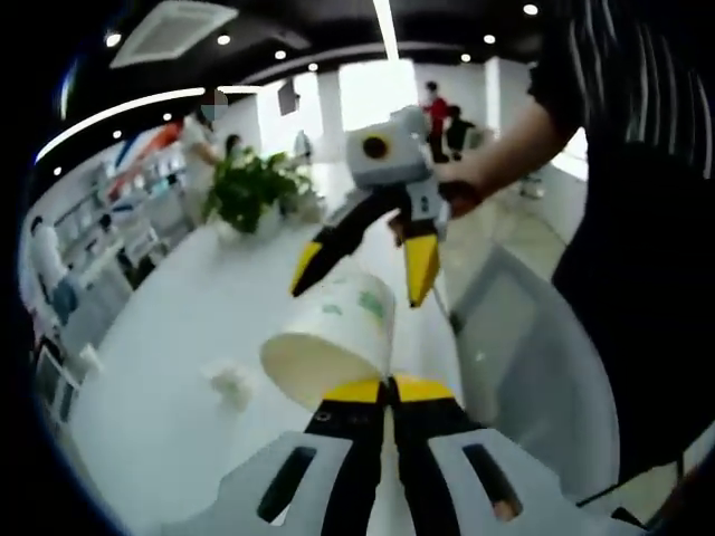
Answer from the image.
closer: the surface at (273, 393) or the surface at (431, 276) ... surface at (431, 276)
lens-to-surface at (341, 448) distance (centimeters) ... 5.7
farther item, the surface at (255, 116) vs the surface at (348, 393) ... surface at (255, 116)
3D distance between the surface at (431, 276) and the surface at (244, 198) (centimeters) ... 67.8
